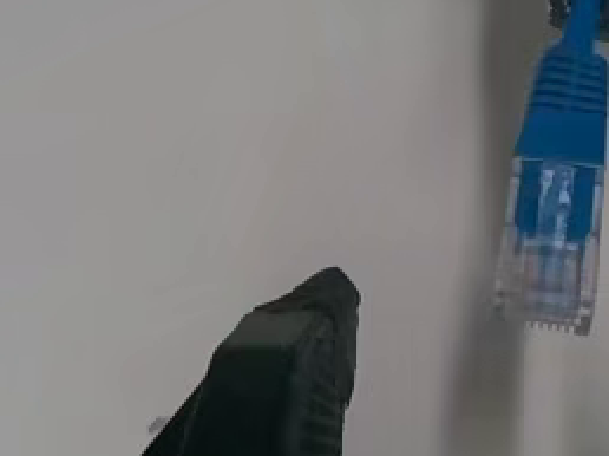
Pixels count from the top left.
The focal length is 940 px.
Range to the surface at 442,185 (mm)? Estimated at 180 mm.
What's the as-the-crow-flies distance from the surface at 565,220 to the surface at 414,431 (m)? Straight line: 0.043 m.
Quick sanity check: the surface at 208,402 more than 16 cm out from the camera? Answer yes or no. no
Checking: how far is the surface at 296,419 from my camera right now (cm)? About 7.4 cm.
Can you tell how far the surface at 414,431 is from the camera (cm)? 14.7 cm or so.
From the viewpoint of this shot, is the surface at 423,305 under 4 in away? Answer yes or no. no
